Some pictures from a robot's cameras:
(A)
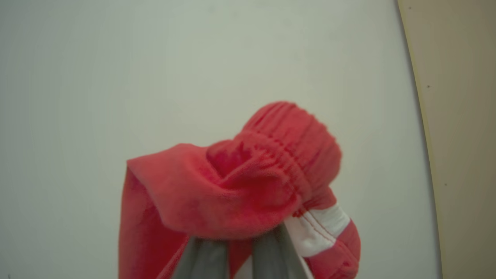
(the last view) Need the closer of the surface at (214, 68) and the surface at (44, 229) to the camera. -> the surface at (44, 229)
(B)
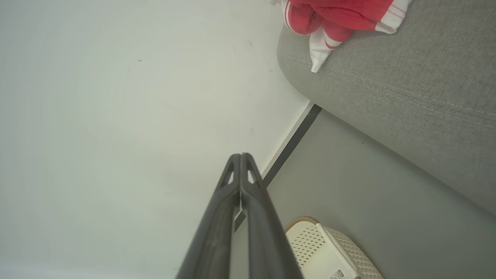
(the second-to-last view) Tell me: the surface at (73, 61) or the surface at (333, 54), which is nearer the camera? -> the surface at (73, 61)
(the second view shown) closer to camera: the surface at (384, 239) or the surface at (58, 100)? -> the surface at (384, 239)
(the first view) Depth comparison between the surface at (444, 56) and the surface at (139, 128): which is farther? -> the surface at (444, 56)
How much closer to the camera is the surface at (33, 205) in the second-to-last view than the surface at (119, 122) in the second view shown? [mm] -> 235 mm
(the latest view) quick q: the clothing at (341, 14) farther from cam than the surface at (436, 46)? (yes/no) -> yes
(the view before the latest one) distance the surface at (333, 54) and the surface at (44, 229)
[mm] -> approx. 840 mm
